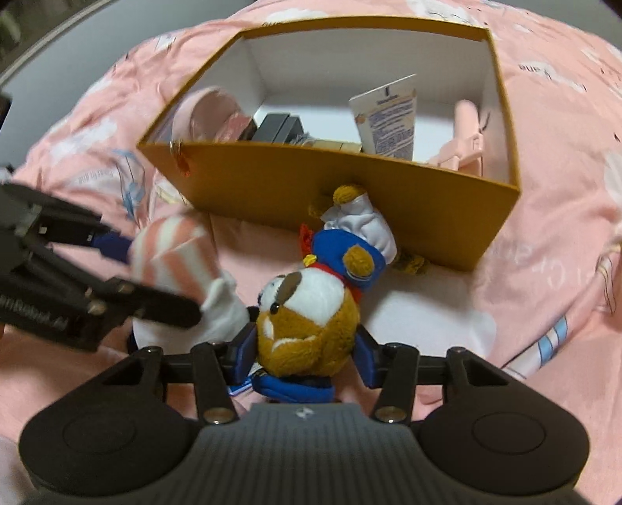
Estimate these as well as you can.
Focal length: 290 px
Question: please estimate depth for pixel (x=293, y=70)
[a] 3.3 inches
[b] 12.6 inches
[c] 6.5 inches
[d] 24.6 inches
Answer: b

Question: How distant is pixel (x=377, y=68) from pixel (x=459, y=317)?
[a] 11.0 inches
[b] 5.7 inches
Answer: a

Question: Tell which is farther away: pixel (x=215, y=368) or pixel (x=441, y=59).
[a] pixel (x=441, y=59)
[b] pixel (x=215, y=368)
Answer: a

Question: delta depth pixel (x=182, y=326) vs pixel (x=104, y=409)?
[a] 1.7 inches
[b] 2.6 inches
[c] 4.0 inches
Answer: c

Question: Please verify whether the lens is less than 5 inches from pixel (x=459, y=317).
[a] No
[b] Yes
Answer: a

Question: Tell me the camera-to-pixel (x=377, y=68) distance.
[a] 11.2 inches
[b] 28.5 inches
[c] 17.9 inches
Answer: a

